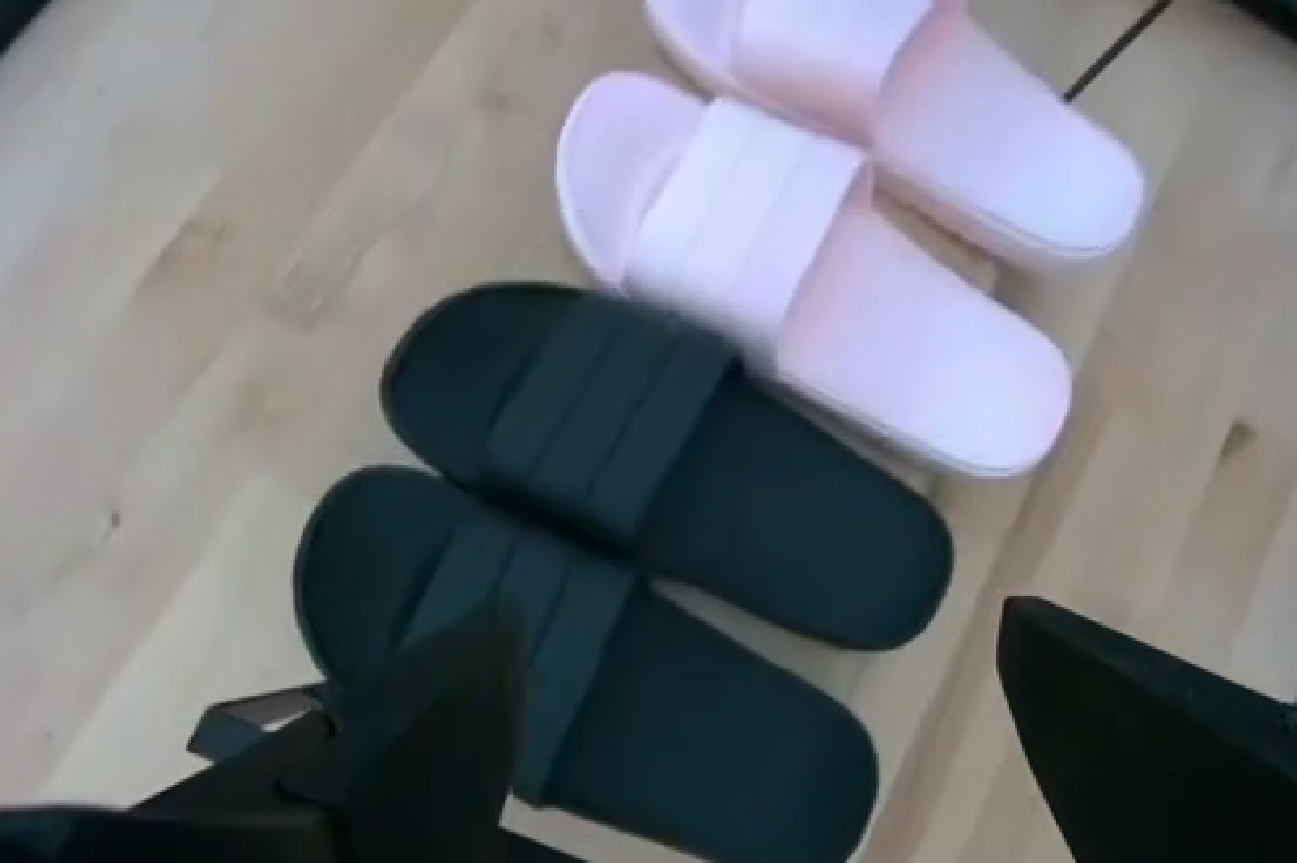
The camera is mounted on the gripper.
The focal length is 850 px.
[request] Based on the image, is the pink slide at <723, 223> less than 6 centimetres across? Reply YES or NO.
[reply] NO
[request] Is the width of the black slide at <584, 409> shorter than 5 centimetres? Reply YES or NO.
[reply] NO
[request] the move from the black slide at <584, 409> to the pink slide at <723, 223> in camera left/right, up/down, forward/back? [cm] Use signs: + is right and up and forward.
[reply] [5.4, 7.6, 1.5]
